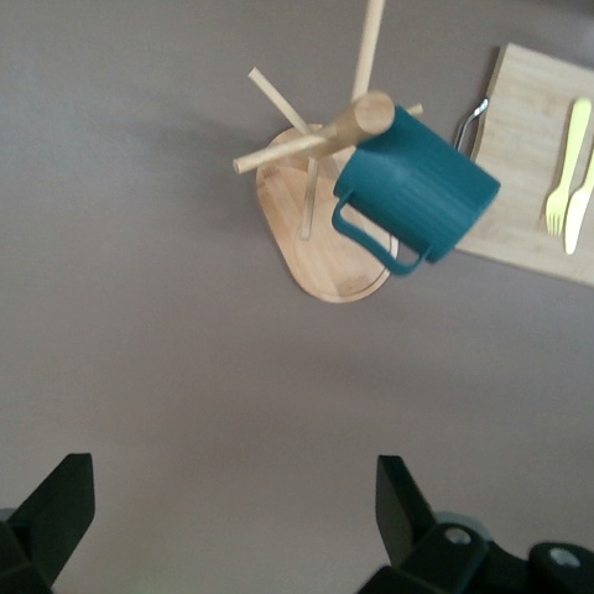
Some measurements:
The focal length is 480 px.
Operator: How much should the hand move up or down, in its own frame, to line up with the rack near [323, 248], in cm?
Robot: It's 9 cm up in the gripper's frame.
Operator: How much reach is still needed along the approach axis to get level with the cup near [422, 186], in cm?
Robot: About 17 cm.
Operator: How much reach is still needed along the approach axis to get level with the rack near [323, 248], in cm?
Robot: About 43 cm.
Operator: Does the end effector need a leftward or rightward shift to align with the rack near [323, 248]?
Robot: It's right for the rack near [323, 248].
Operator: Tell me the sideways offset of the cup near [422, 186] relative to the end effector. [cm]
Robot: About 12 cm right.
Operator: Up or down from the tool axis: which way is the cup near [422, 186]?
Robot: Go up.
